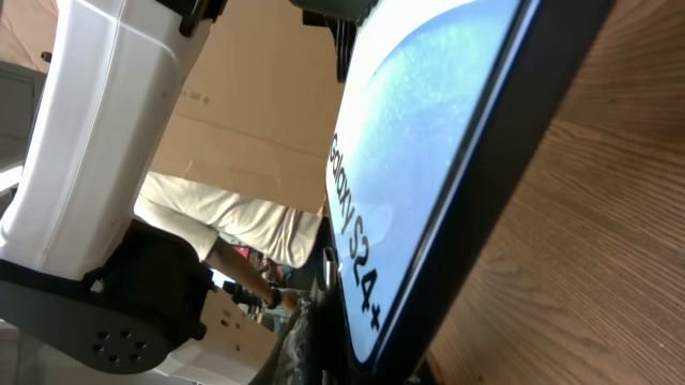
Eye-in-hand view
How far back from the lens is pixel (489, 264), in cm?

42.8

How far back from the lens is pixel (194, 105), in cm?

105.9

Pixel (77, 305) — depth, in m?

0.225

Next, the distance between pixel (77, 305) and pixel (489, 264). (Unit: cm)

41.1

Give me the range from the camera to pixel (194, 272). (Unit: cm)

30.9

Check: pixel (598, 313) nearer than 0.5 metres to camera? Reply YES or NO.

YES

